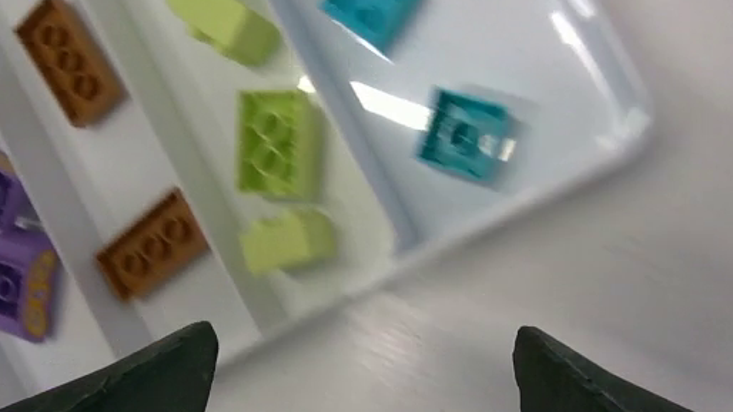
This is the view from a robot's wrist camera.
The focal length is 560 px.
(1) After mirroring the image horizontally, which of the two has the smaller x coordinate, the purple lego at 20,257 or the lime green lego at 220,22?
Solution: the lime green lego
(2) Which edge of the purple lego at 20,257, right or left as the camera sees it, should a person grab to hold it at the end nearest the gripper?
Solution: right
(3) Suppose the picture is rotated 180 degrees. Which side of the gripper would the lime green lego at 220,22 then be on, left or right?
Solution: right
